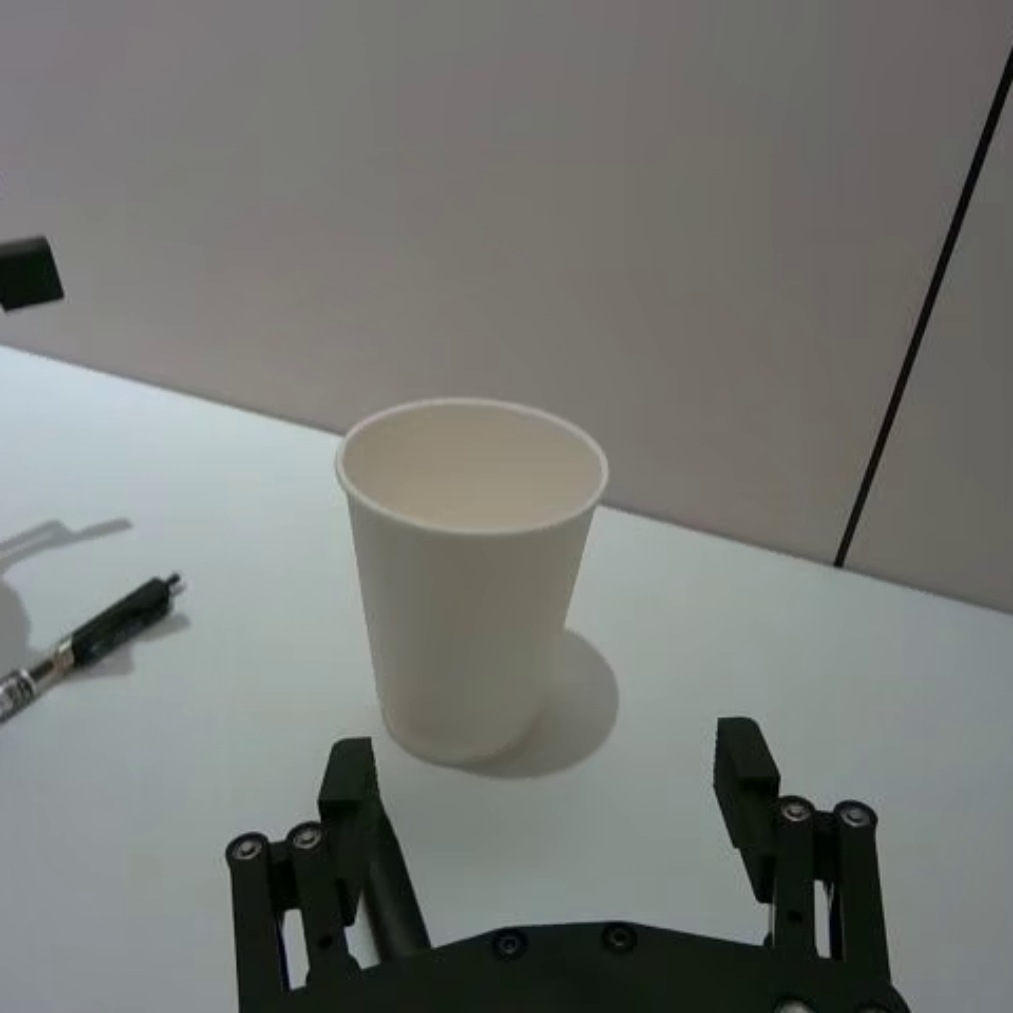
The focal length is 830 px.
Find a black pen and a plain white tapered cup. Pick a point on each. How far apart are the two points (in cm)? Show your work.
Black pen: at (24, 680), depth ≈ 31.4 cm
Plain white tapered cup: at (471, 577), depth ≈ 24.7 cm
Offset across the image ≈ 18.0 cm
Depth offset = 31.4 − 24.7 = 6.7 cm
Total distance = √(offset across the image² + depth offset²) = √(18.0² + 6.7²) = 19.2 cm
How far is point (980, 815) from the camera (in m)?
0.308
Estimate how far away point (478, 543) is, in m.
0.238
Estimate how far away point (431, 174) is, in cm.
41.5
